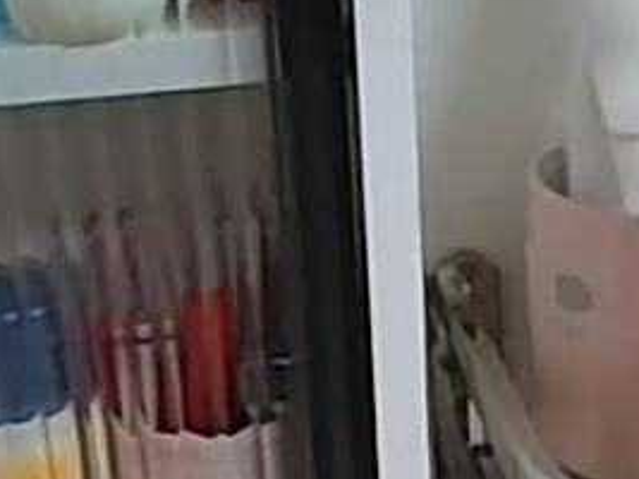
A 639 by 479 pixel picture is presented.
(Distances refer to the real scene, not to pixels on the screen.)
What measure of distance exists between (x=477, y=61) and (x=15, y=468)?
0.203 metres

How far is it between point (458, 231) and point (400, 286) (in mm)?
134

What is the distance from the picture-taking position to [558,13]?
0.496 m

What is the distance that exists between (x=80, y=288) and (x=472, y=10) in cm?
16.1

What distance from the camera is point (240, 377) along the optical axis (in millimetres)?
424

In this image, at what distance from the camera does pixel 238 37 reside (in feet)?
1.256

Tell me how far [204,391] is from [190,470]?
0.023m

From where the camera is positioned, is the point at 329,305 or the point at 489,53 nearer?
the point at 329,305

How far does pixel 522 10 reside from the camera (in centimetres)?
49.5

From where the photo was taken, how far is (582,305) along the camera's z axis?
459 millimetres

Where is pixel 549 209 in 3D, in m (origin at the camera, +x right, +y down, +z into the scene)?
(0.075, -0.010, 0.470)

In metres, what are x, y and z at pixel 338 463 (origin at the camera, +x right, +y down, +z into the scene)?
(0.006, 0.065, 0.425)

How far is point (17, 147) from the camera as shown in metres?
0.484

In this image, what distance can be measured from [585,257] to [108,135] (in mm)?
160

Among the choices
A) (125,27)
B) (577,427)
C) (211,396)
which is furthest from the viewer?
(577,427)

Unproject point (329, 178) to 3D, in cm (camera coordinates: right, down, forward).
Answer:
(0.3, -1.7, 39.8)

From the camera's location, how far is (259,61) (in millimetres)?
387

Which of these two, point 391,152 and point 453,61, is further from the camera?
point 453,61

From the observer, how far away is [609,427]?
0.468m

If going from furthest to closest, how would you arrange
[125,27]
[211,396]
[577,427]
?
[577,427]
[211,396]
[125,27]

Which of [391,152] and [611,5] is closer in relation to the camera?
[391,152]

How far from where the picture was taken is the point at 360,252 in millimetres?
401

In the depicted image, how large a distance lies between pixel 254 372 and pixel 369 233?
0.189ft
